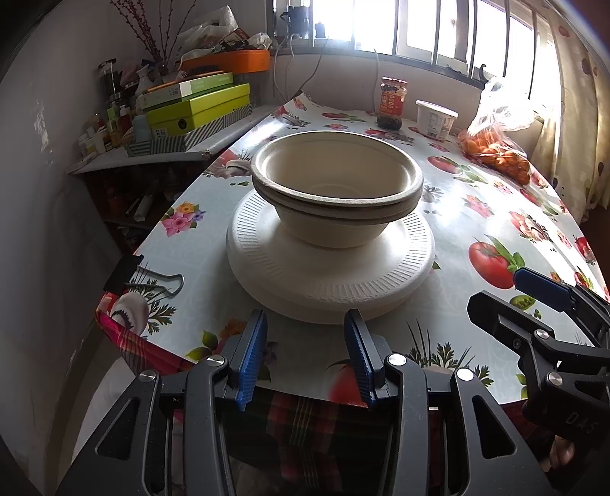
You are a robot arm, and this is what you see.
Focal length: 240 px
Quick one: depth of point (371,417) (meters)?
0.110
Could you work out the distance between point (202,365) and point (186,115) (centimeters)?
50.6
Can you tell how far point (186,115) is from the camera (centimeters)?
38.6
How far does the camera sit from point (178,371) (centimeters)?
13.0
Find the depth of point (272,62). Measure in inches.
23.6
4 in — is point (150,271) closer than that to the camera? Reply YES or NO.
NO.
